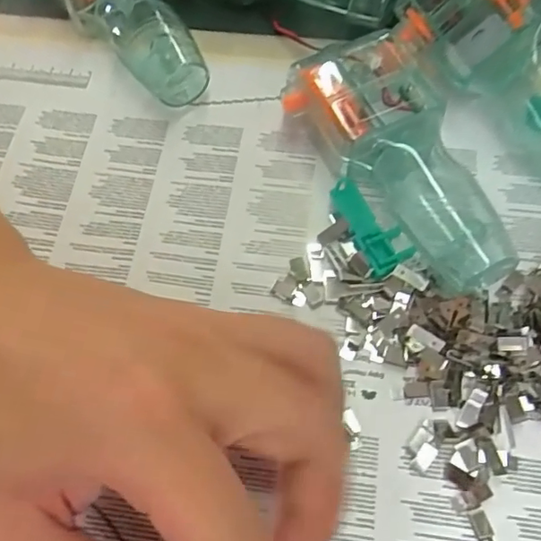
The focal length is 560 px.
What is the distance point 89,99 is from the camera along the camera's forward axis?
10.50 inches

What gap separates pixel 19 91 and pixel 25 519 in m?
0.206

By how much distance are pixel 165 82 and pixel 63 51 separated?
2.64 inches

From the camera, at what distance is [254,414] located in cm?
15.2

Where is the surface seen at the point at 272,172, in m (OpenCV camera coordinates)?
(0.001, -0.043, 0.247)

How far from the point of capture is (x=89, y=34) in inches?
10.99

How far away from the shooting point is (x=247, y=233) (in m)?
0.235

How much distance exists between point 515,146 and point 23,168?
22.0 cm

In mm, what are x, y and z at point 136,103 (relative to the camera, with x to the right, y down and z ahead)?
(-63, -78, 262)

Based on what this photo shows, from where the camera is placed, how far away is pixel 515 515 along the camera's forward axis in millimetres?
186

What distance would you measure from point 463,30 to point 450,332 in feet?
0.436

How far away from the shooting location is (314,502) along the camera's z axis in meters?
0.159

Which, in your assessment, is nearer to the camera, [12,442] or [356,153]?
[12,442]

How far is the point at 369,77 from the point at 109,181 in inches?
4.76

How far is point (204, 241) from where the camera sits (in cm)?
23.4

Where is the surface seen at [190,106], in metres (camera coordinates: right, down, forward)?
(-0.037, -0.077, 0.261)

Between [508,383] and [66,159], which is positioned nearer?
[508,383]

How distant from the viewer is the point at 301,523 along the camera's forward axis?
0.161 metres

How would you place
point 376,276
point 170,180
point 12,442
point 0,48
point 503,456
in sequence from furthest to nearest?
point 0,48
point 170,180
point 376,276
point 503,456
point 12,442

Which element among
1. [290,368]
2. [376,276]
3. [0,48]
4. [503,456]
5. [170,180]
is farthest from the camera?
[0,48]

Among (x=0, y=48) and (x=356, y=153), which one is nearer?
(x=356, y=153)

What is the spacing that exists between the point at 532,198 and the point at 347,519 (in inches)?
6.00

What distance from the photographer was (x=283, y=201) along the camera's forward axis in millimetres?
241
